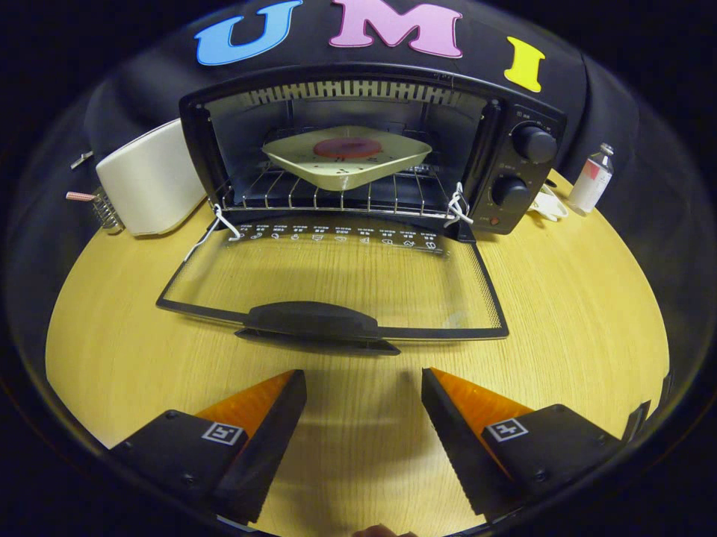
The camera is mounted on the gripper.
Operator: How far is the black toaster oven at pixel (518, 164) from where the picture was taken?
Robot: Close to 159 mm.
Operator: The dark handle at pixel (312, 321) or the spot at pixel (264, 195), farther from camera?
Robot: Looks like the spot at pixel (264, 195).
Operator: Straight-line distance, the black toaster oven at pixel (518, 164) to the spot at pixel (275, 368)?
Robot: I'd say 281 mm.
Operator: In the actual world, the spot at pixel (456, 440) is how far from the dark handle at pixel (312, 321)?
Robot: My estimate is 115 mm.
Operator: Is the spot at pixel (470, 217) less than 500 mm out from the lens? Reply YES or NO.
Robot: YES
